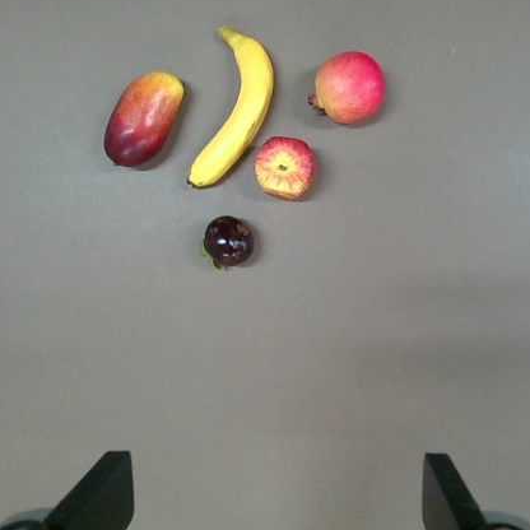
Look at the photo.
[request] Tell me how wide the apple at 286,162 is. Roughly is fine.
[reply] 3 in.
[request] Would a 3.7 in slot accommodate the round fruit at 229,238 widthwise?
[reply] Yes.
[request] What's the depth to the apple at 286,162? Roughly is fine.
[reply] 22 in.
